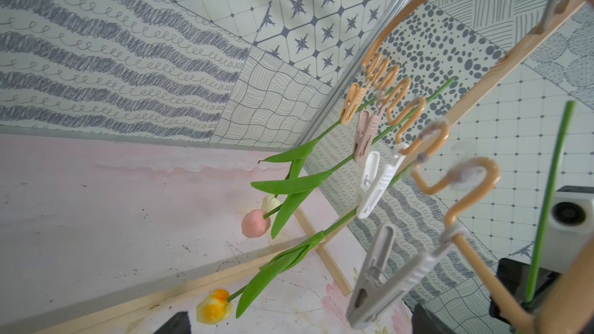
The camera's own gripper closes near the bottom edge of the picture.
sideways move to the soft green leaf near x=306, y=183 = 0.004 m to the right
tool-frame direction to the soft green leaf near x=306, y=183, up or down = down
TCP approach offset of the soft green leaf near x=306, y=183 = 0.199 m
